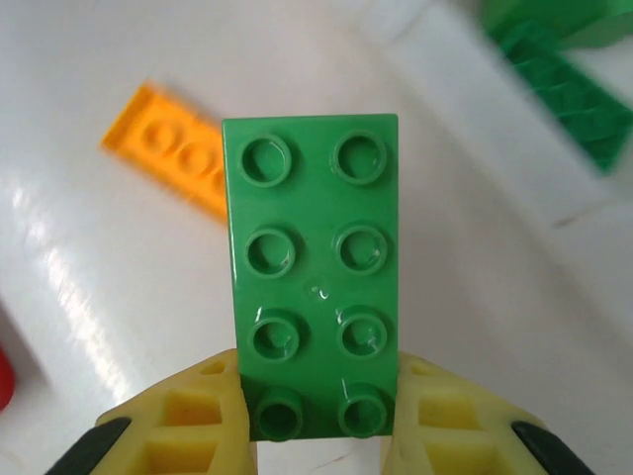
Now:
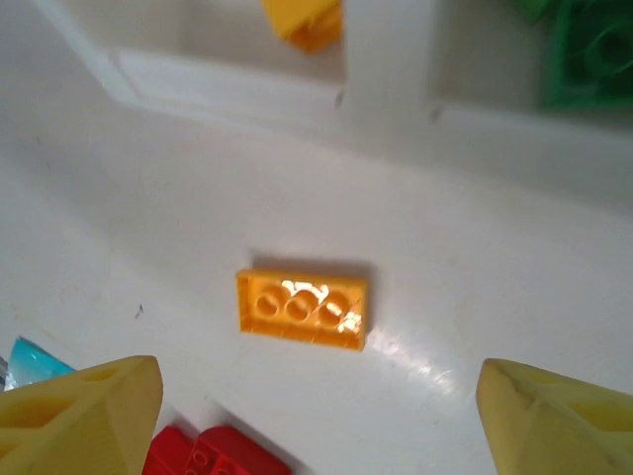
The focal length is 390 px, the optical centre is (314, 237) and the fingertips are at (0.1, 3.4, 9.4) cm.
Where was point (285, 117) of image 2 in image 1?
out of view
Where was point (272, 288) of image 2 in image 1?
[175, 124]
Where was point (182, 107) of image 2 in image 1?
out of view
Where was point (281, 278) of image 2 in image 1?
[194, 120]
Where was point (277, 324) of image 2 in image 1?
[150, 165]
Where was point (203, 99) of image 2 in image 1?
out of view
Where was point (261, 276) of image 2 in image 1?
[173, 104]
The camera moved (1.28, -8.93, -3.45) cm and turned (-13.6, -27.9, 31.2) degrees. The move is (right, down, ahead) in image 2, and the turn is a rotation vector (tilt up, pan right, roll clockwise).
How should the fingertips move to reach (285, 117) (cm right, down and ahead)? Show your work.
Same point in image 1: out of view, so can't triangulate
Estimated depth ~ 13.6 cm
Right of the camera = (x - centre x) * depth / focal length = (285 - 314) * 13.6 / 390 = -1.0 cm
Down from the camera = (y - centre y) * depth / focal length = (117 - 237) * 13.6 / 390 = -4.2 cm
From the fingertips = (right, down, depth) - fingertips = (-1.0, -4.2, 13.6) - (0.1, 3.4, 9.4) = (-1.1, -7.6, 4.2) cm
Between the fingers? no
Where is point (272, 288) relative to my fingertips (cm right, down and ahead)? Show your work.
Same point in image 1: (175, 124)
Lens distortion: small
Corrected for the turn = (175, 124) rotated by (13.6, 27.9, -31.2) degrees = (296, 73)
Parallax in y = 73 - 288 = -215 px
Pixels from centre = 73 - 237 = -164 px
Depth = (focal length * move down - pixels from centre * move ahead) / parallax = (390 * (-8.93) - (-164) * (-3.45)) / (-215) = (-3482.7 - 565.8) / (-215) = -4048.5 / (-215) = 18.8 cm
Right of the camera = (x - centre x) * depth / focal length = (272 - 314) * 18.8 / 390 = -2.0 cm
Down from the camera = (y - centre y) * depth / focal length = (288 - 237) * 18.8 / 390 = 2.5 cm
From the fingertips = (right, down, depth) - fingertips = (-2.0, 2.5, 18.8) - (0.1, 3.4, 9.4) = (-2.1, -0.9, 9.4) cm
Between the fingers? no
